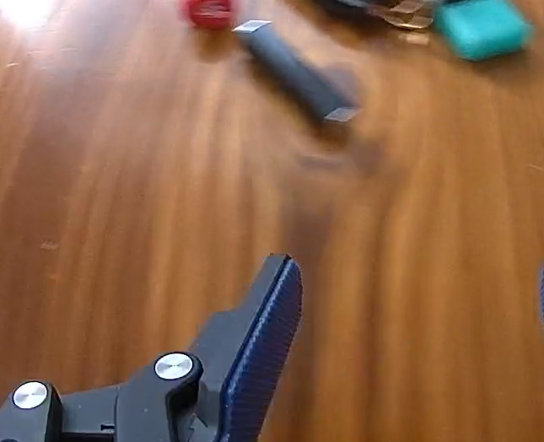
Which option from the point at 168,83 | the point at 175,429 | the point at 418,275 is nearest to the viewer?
the point at 175,429

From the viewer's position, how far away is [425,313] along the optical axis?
226mm

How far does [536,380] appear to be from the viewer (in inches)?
8.09

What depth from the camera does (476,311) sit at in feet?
0.733

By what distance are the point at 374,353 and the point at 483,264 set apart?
68mm

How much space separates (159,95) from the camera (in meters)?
0.291

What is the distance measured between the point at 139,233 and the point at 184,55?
4.59 inches

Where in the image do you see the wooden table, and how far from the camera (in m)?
[87, 243], 0.255 m

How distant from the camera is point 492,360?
21.2 centimetres

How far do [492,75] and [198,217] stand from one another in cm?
19.0

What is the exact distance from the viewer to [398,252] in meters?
0.240

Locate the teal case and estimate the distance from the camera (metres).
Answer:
(482,24), 0.279 metres

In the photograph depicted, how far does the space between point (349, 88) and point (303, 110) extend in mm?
31

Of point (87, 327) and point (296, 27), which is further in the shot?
point (296, 27)

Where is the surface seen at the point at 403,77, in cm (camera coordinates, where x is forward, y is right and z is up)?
(28.5, 7.5, 8.3)

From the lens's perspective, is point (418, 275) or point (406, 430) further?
point (418, 275)

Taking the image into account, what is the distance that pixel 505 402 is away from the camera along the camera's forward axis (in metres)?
0.204

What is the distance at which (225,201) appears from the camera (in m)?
0.259

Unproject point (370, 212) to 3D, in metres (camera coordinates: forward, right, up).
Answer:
(0.250, 0.048, 0.004)
